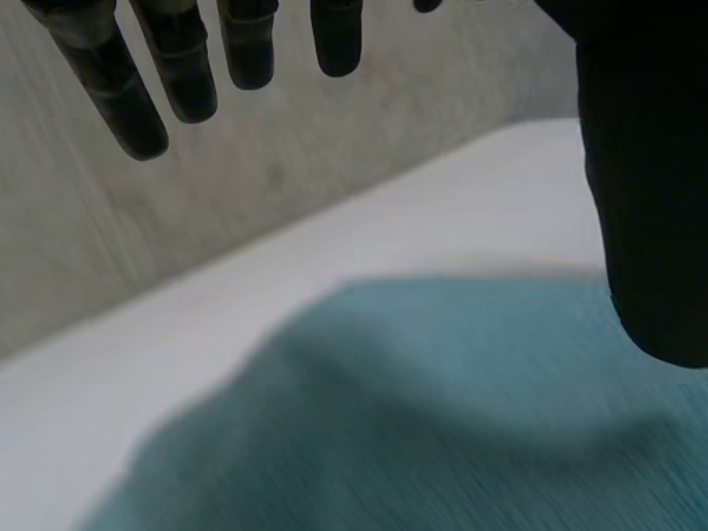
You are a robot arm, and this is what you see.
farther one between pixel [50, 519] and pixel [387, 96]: pixel [387, 96]
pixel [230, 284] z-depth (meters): 0.581
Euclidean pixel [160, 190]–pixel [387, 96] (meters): 0.352
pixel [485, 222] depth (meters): 0.582
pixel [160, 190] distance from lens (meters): 0.634
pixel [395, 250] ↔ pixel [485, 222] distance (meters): 0.104
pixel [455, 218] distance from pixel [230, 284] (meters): 0.257
